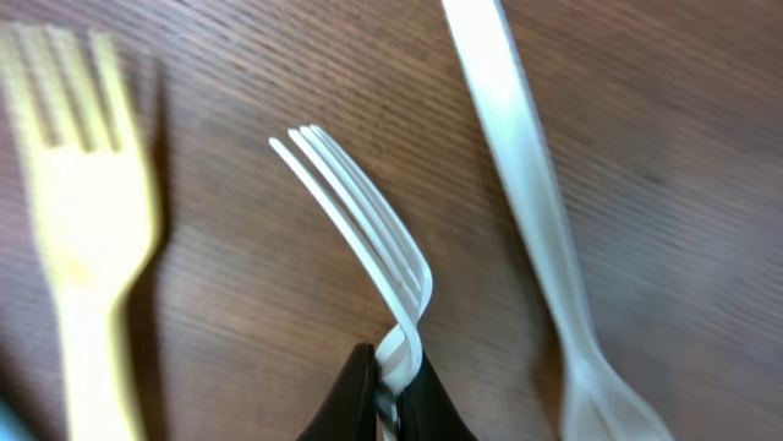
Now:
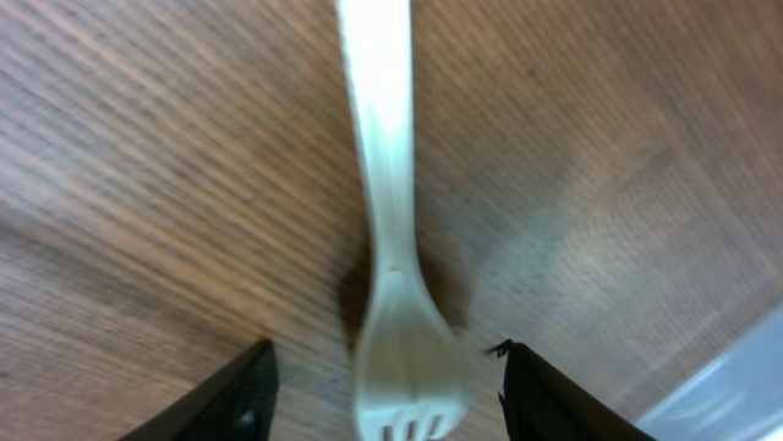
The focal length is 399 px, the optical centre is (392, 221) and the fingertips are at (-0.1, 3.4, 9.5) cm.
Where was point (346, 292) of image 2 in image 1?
[540, 378]
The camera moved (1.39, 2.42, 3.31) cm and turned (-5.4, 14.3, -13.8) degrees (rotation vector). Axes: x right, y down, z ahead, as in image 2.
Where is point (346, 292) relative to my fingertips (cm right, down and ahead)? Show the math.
In image 1: (540, 378)
Lens distortion: small
Corrected for the turn = (540, 378) rotated by (5.4, -14.3, 13.8) degrees = (399, 347)
Shift in y = 347 - 292 = 55 px
Pixels from centre = 347 - 221 = 126 px
Depth = (focal length · move down - pixels from centre · move ahead) / shift = (399 · 2.42 - 126 · 3.31) / 55 = (965.58 - 417.06) / 55 = 548.52 / 55 = 10.0 cm
Right of the camera = (x - centre x) · depth / focal length = (346 - 392) · 10.0 / 399 = -1.2 cm
Down from the camera = (y - centre y) · depth / focal length = (292 - 221) · 10.0 / 399 = 1.8 cm
Offset = (right, down, depth) - fingertips = (-1.2, 1.8, 10.0) - (-0.1, 3.4, 9.5) = (-1.1, -1.6, 0.5) cm
Between the fingers? maybe
